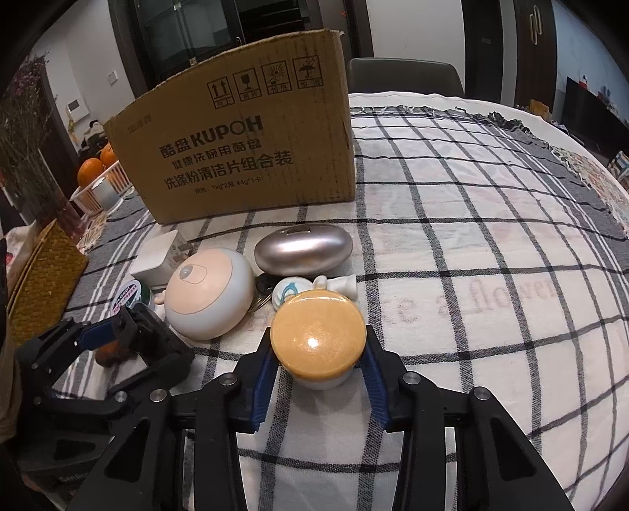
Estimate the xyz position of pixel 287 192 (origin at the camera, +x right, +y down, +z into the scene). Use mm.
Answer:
(-27, -68, 204)

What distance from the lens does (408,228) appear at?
18.2cm

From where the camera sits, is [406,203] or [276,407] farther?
[406,203]

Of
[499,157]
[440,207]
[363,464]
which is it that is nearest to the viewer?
[363,464]

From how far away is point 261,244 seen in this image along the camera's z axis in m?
0.152

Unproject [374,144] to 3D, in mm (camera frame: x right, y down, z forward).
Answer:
(75, -168, 285)

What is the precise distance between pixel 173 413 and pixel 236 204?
19.5 cm

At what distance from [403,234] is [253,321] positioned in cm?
12.7

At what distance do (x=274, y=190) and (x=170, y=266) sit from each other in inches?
4.36

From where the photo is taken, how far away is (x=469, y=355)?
0.115 m

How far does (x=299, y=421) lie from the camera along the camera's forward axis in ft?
0.361

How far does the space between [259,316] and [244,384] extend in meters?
0.078

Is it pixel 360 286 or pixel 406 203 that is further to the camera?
pixel 406 203

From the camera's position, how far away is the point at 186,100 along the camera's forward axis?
0.421ft

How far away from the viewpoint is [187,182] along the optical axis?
0.195m

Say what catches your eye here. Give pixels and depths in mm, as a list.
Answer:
- checked cloth [472,275]: 146 mm
- orange-capped jar [319,342]: 95 mm

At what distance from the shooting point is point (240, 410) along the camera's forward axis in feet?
0.219

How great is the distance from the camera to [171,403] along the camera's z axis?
6.5 centimetres
